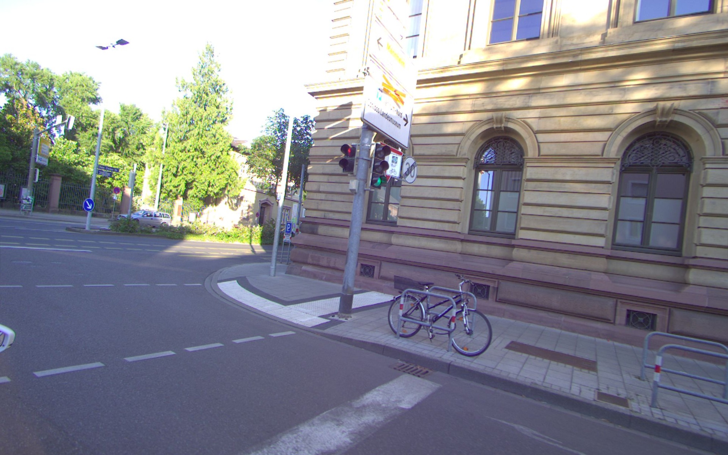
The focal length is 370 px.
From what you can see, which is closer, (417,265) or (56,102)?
(417,265)

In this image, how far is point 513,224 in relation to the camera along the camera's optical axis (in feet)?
30.4

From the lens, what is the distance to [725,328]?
6552 mm

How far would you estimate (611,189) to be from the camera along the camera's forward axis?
770cm

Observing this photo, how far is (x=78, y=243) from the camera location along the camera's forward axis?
44.0ft

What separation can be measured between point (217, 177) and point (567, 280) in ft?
129

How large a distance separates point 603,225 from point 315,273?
7.40m

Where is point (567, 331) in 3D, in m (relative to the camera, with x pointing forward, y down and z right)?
(7.74, 1.87, 4.17)

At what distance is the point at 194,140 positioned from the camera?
39612mm

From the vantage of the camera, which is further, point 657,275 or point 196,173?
point 196,173

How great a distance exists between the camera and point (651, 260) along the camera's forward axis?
7510 mm

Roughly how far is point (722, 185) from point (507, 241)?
153 inches

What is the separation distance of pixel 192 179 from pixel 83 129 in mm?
30795

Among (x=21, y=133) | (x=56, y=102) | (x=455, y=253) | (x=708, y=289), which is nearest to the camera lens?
(x=708, y=289)

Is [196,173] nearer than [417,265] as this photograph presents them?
No

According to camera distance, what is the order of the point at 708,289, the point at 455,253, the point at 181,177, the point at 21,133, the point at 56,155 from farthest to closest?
the point at 181,177, the point at 56,155, the point at 21,133, the point at 455,253, the point at 708,289

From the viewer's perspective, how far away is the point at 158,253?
1402cm

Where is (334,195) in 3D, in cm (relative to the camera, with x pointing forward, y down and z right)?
(1130, -122, -93)

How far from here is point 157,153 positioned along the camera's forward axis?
37.4 meters

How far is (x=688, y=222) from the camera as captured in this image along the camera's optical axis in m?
7.40

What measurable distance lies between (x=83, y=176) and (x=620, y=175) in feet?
132

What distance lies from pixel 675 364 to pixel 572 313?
1.83 m

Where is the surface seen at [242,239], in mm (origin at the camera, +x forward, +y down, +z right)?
(25610, 110, -8407)
